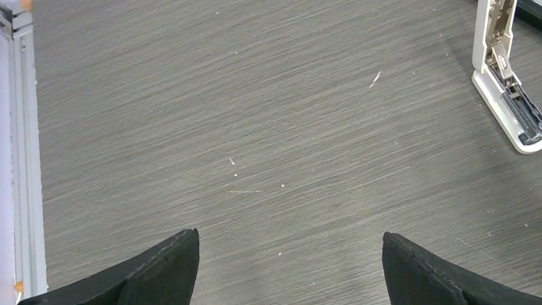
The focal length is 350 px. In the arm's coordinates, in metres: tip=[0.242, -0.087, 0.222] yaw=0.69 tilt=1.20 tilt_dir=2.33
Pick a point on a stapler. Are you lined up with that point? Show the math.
Stapler: pixel (518, 116)
Where the gripper would land if lowered vertically: (325, 280)
Gap right in the image ~ 0.192 m
Gap up in the image ~ 0.150 m
Image right, in the arm's axes = (cos(yaw), sin(yaw)) = (cos(0.69), sin(0.69)) = (0.771, 0.637)
Image up, in the arm's axes = (-sin(yaw), cos(yaw)) = (-0.637, 0.771)
Move = gap right * image right + gap up * image up = 0.192 * (0.771, 0.637) + 0.150 * (-0.637, 0.771) = (0.052, 0.238) m
Target = tip + move = (0.242, -0.087) + (0.052, 0.238) = (0.294, 0.151) m
Distance to move = sqrt(0.052**2 + 0.238**2) = 0.244 m
Lined up (within 0.02 m)? 0.244 >= 0.02, so no
